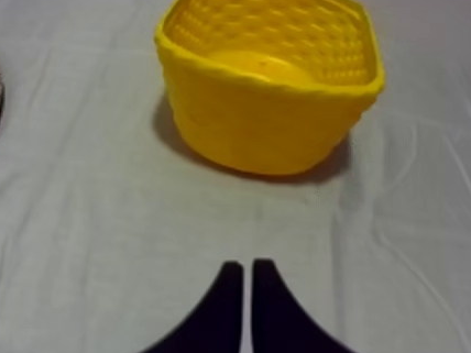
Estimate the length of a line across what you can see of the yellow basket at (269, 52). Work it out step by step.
Real size: about 16.2 cm
Edge pixels: (165, 81), (383, 81)
Size in the image = 383 - 165 = 218 px
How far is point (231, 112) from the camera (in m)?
0.297
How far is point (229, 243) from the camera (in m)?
0.310
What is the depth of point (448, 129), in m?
0.485
